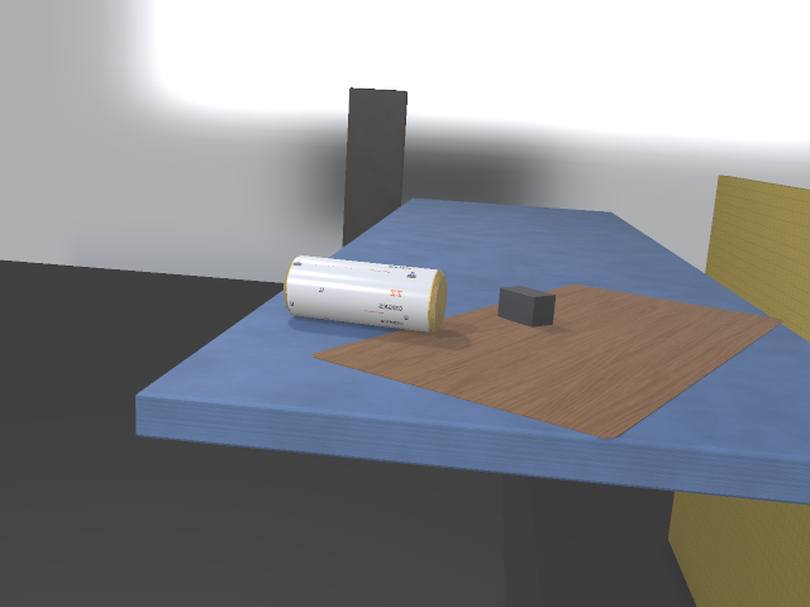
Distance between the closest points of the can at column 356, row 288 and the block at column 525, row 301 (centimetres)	7.4
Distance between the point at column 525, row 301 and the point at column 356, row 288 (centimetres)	16.1
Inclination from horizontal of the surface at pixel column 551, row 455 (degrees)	90
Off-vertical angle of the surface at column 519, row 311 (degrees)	0
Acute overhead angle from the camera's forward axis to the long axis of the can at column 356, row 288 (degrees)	75
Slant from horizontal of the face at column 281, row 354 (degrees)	0
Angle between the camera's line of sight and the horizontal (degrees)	12
